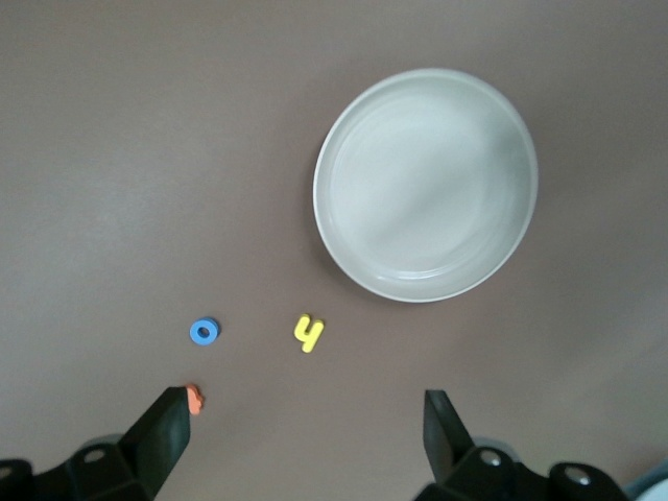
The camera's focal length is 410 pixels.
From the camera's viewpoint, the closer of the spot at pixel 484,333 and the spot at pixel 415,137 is the spot at pixel 415,137.
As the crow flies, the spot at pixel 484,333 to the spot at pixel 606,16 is 31.0 cm.
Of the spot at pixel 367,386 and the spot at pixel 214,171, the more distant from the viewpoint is the spot at pixel 367,386.
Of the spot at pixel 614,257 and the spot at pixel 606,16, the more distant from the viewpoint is the spot at pixel 614,257.
